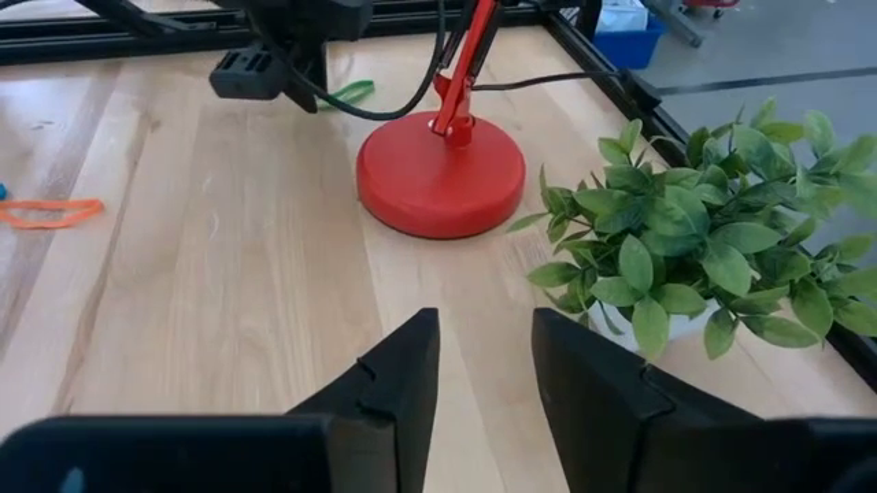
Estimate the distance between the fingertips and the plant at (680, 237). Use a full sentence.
Right now, the plant at (680, 237) is 0.13 metres from the gripper tips.

